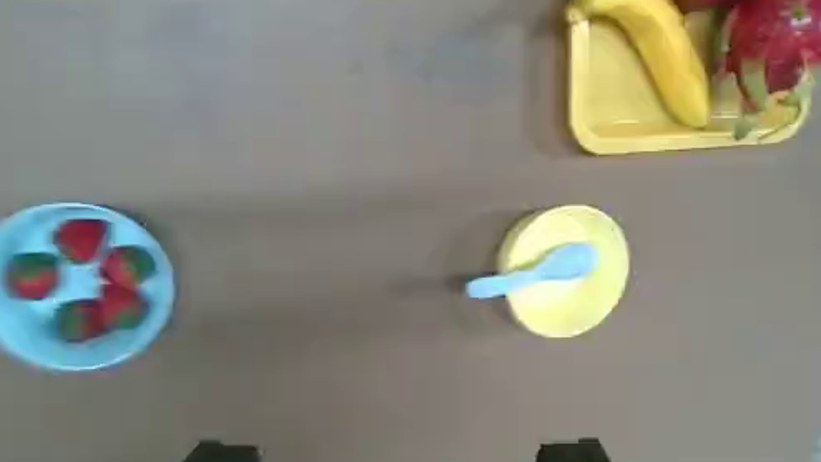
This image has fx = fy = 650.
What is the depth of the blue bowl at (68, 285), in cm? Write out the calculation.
Physical span ≈ 11.7 cm
Opposite edges: (70, 203), (70, 369)
Span in pixels = 369 - 203 = 166 px
Depth = focal length · physical span / span in pixels = 650 · 11.7 / 166 = 45.8 cm
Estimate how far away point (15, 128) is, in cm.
44.2
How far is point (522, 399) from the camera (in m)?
0.630
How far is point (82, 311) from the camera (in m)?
0.456
